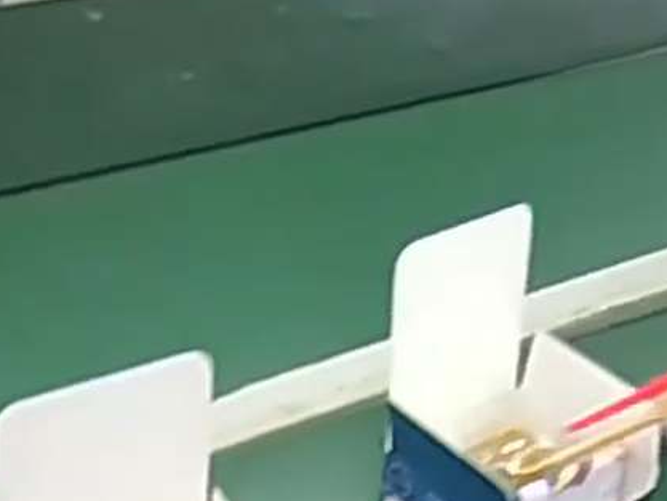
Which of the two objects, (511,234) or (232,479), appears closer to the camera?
(511,234)

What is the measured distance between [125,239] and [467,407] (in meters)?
0.554

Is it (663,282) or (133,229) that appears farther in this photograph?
(133,229)

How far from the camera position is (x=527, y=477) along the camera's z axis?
0.504 metres

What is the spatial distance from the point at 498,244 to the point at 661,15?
0.853 m

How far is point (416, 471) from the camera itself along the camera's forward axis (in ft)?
1.696

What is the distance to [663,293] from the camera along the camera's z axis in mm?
781

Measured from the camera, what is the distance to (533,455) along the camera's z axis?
0.515 m

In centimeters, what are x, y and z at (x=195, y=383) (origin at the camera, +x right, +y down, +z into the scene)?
(-4.8, 4.6, 42.6)

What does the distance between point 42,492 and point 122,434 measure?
33 mm

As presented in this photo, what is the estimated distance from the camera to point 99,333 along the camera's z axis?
1028 mm

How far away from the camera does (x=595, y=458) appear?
0.518m

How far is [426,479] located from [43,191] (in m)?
0.553

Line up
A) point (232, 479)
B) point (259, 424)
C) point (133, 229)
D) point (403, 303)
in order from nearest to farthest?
point (403, 303) < point (259, 424) < point (232, 479) < point (133, 229)

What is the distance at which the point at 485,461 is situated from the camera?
53.3 centimetres

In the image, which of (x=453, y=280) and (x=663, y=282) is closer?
(x=453, y=280)

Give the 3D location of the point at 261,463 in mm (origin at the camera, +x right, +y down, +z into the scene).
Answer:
(-44, 131, 759)

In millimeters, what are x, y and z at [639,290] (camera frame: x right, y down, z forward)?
(192, 25, 787)

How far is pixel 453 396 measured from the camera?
0.523m

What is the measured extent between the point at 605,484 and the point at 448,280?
0.110 m

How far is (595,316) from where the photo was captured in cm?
79.1

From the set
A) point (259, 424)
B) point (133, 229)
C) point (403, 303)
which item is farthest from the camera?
point (133, 229)

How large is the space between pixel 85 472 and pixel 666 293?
467mm
